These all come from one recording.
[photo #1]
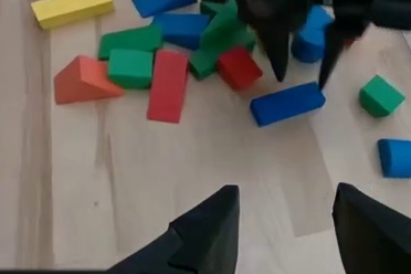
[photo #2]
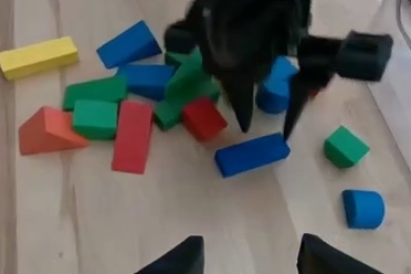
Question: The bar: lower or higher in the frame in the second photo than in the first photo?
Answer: Lower

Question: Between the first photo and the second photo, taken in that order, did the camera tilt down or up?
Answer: Up

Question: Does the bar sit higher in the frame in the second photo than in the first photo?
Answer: No

